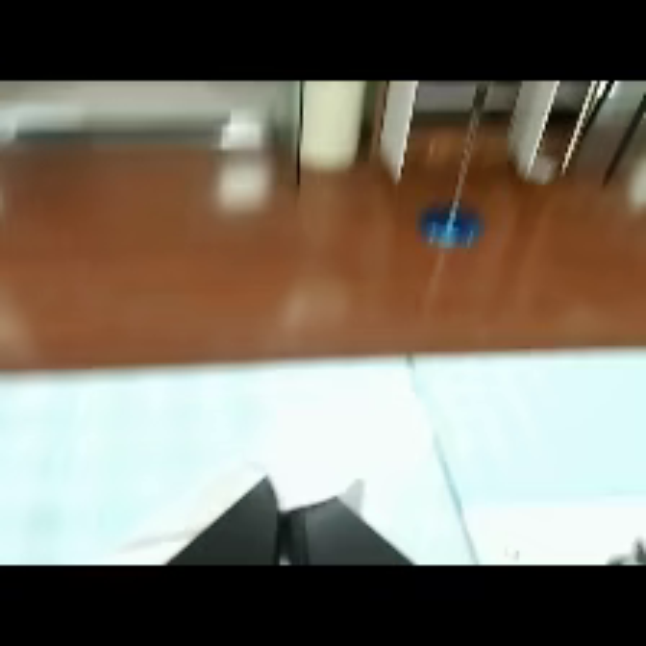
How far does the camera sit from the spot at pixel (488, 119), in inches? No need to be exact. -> That's 48 inches.
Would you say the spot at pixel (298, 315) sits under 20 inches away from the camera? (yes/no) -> No
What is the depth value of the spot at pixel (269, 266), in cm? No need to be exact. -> I'd estimate 92 centimetres.
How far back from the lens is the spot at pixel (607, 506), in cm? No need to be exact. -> Close to 66 centimetres.
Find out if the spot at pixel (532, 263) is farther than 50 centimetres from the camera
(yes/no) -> Yes
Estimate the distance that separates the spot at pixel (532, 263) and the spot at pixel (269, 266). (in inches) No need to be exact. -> approx 15 inches
